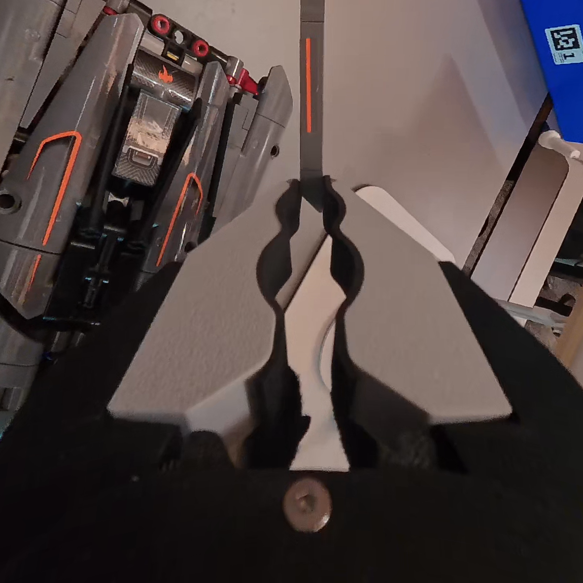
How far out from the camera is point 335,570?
0.05 metres

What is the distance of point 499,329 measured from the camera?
7.9cm

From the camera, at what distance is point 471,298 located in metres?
0.09

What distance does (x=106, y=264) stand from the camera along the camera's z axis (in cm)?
15.1

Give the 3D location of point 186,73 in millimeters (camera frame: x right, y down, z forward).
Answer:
(-40, -86, 145)

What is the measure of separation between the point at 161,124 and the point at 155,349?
9.9 cm

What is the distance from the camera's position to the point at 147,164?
14.4cm

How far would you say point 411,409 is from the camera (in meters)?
0.07

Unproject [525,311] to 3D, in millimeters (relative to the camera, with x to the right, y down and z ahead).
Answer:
(141, 7, 244)

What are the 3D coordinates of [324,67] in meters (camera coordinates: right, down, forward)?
(0.022, -0.149, 0.242)

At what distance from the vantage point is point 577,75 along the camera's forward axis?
0.35m

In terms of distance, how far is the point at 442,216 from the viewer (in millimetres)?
357

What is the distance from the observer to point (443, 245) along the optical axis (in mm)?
366
